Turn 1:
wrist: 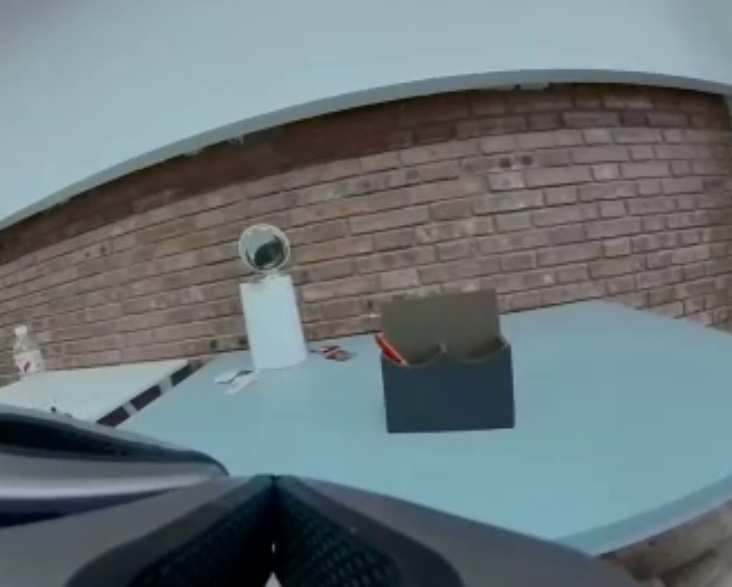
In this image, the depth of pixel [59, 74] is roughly 74 cm.
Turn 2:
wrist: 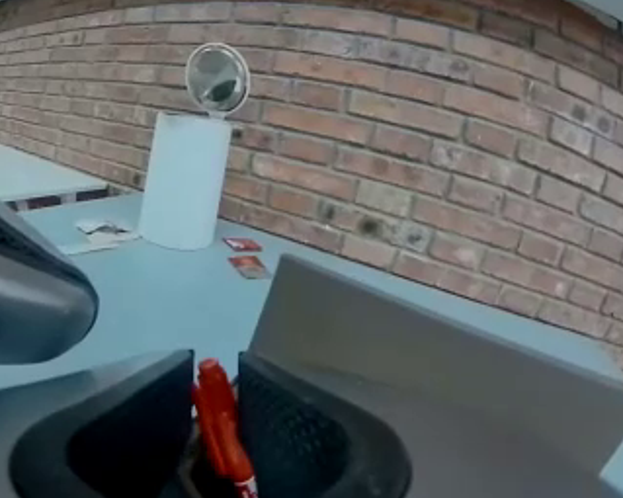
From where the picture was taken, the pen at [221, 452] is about 10 cm away.
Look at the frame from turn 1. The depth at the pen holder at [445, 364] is 40 cm.
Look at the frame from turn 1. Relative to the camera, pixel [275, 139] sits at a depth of 93 cm.
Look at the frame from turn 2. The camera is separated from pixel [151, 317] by 28 cm.
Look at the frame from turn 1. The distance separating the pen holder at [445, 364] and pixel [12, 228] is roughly 167 cm.
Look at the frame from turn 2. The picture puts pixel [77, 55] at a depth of 59 cm.
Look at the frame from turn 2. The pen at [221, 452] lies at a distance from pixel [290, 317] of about 6 cm.
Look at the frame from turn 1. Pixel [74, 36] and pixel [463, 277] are 151 cm apart.
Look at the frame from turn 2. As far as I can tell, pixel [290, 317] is 12 cm from the camera.
